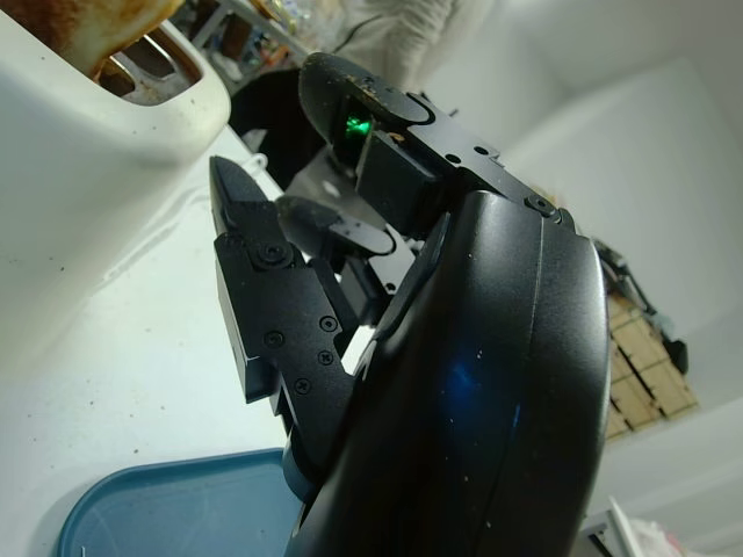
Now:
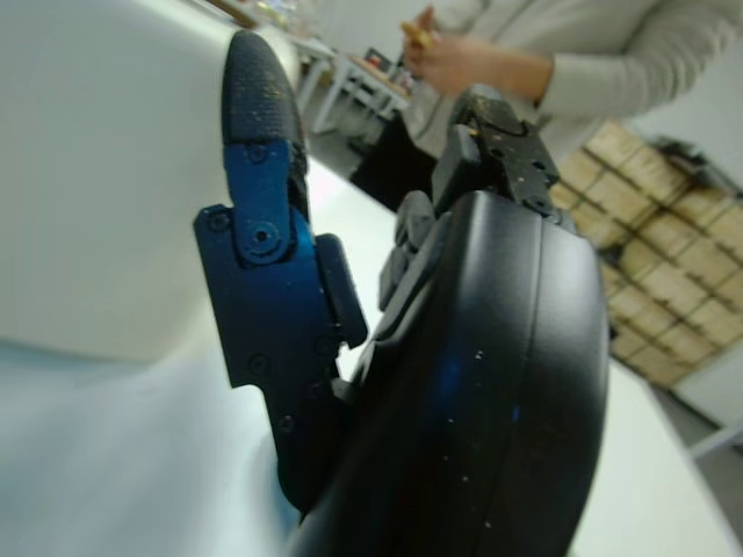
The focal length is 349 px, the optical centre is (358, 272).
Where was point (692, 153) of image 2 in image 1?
[619, 263]
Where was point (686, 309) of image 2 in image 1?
hidden
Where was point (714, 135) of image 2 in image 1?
[640, 252]
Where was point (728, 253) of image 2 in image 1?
[626, 358]
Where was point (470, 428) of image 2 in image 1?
on the gripper
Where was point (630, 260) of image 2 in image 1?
hidden
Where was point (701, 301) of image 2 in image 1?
hidden
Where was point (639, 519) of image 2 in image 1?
out of view
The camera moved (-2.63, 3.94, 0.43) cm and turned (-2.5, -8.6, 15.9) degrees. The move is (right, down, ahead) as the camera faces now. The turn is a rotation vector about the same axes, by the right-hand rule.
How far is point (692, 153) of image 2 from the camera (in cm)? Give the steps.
Match in image 1: (619, 263)
Lens distortion: too large to triangulate
Depth ~ 245.2 cm
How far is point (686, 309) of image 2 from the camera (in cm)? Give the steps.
Match in image 1: hidden, so can't triangulate
Depth ~ 267.0 cm
